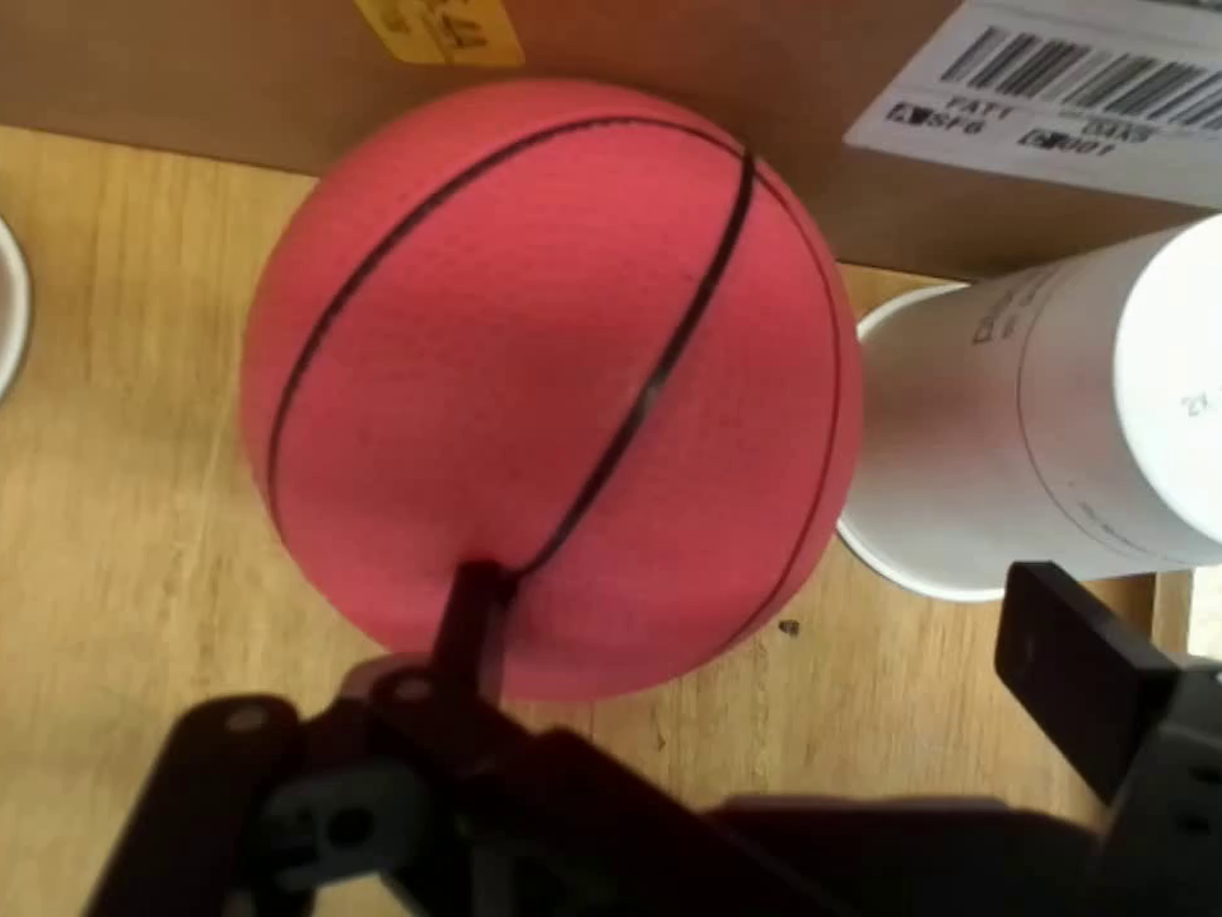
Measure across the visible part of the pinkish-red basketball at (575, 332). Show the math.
True span ≈ 8.0 cm
Endpoints: (484, 557), (669, 104)
Span in the image = √((669 − 484)² + (557 − 104)²) = 489 px
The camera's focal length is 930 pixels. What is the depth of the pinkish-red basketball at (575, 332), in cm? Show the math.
Depth = focal length × true span / span in the image = 930 × 8.0 / 489 = 15.2 cm
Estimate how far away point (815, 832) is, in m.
0.092
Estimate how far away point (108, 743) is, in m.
0.236
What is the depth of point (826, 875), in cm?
8.6
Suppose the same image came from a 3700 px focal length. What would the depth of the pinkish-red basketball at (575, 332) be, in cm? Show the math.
Depth = focal length × true span / span in the image = 3700 × 8.0 / 489 = 60.5 cm
